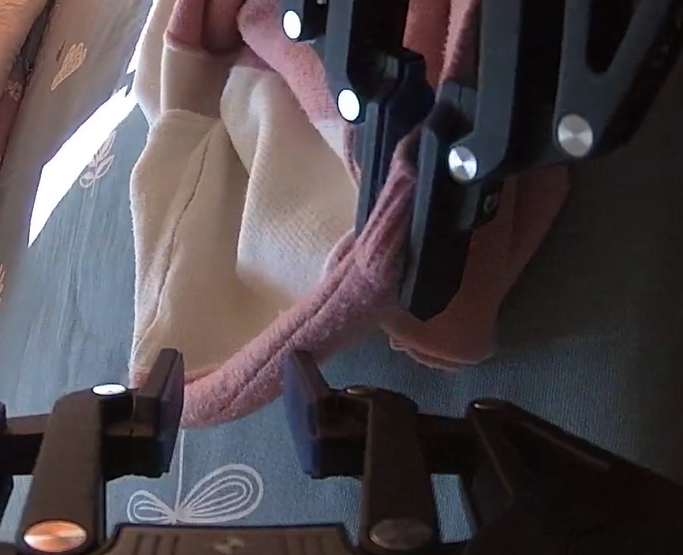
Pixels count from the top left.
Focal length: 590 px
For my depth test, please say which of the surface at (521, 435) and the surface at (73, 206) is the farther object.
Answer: The surface at (73, 206).
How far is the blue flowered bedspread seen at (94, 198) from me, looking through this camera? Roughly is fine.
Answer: 56 centimetres.
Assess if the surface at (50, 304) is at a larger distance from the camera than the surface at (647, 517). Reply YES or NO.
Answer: YES.
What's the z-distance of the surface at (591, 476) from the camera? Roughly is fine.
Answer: 7 centimetres.
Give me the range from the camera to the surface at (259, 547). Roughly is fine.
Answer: 6 centimetres.
